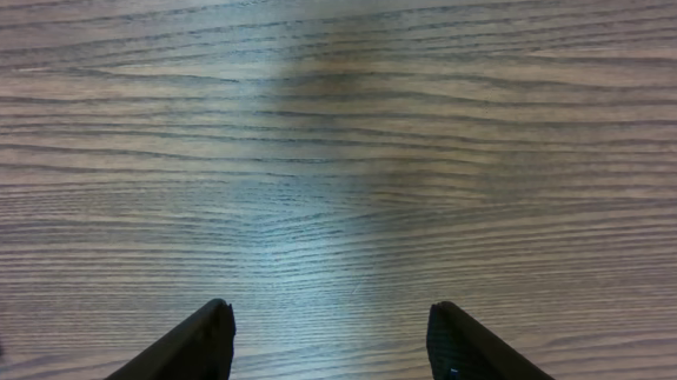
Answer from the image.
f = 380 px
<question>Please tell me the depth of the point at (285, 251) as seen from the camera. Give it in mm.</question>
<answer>197 mm</answer>
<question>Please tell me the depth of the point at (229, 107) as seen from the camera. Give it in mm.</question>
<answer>163 mm</answer>
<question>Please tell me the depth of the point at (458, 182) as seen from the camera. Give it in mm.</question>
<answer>184 mm</answer>
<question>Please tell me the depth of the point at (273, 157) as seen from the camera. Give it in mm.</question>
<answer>174 mm</answer>
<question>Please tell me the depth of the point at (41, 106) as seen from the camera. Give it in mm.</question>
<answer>159 mm</answer>
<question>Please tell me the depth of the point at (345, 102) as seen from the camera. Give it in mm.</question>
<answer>164 mm</answer>
